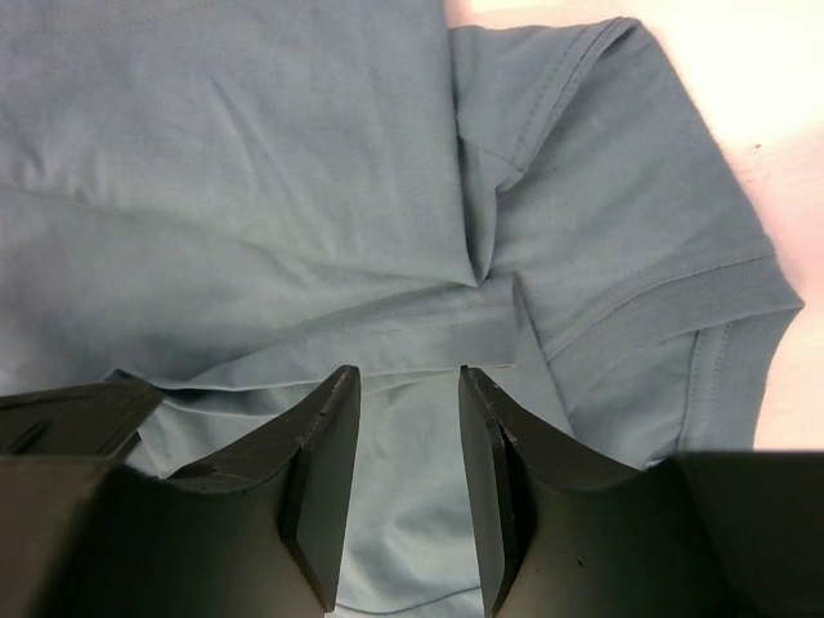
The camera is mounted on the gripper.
Nudging the short sleeve seen at (644, 245) sideways with fingers on its left side in the camera's view: away from the gripper or toward the gripper?
(A) away from the gripper
(B) toward the gripper

(A)

Which direction, right or left as seen in the image, should the stitched hem seen at (438, 337) be nudged to get it farther from the short sleeve seen at (644, 245)?
(A) left
(B) right

(A)

